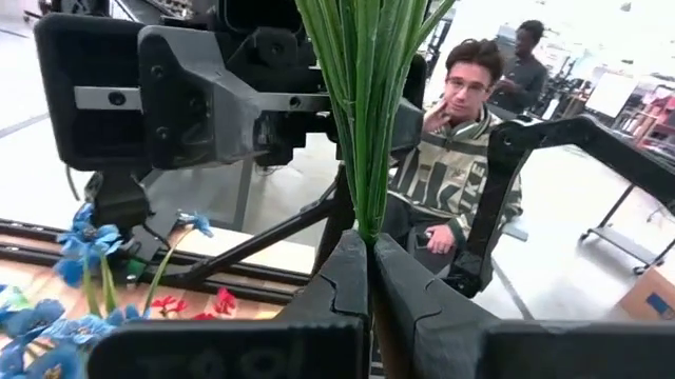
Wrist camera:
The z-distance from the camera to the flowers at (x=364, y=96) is 10 centimeters.
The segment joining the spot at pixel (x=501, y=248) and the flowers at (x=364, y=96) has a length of 311 centimeters.
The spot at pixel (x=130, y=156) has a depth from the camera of 16 centimeters.
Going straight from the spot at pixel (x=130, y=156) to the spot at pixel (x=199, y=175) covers 220 centimeters.
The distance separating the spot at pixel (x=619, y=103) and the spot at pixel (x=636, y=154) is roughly 460 centimeters.
